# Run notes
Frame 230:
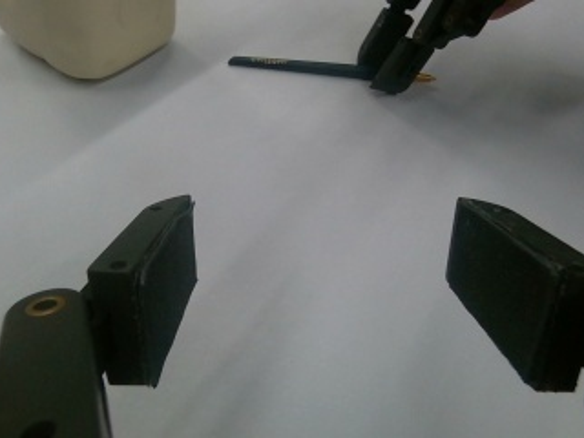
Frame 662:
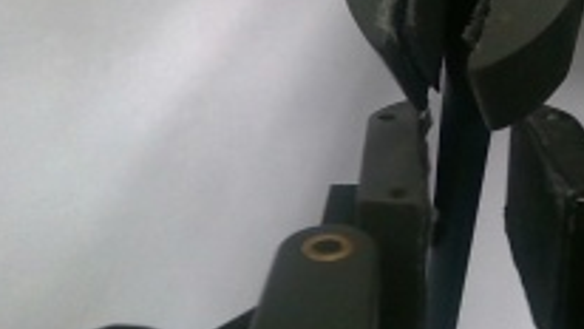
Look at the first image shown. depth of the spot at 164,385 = 0.147 metres
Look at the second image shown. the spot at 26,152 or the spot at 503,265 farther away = The spot at 503,265
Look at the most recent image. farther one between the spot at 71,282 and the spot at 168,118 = The spot at 168,118
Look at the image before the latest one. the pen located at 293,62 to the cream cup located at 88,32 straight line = 0.125 metres
